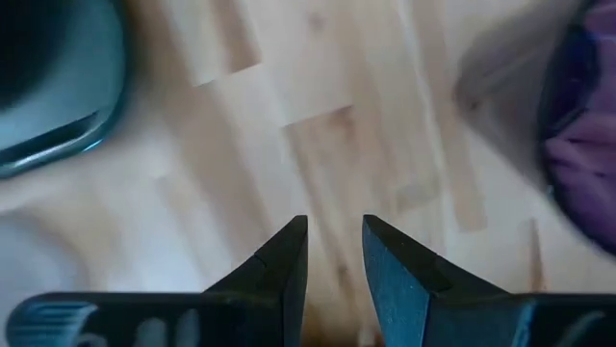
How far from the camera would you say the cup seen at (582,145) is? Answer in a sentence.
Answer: I'd estimate 6.6 in.
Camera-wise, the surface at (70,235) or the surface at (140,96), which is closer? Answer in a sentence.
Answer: Pretty sure it's the surface at (140,96).
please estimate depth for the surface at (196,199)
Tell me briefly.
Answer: Roughly 8.6 in.
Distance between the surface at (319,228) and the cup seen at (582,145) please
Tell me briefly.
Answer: Around 6.2 in, point to point.
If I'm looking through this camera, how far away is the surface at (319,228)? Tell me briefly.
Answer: Looks like 8.3 in.
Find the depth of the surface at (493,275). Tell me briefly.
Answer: Depth: 8.0 in.
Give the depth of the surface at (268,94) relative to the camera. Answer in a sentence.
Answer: That's 7.5 in.
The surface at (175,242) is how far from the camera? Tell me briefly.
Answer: 9.1 in, roughly.
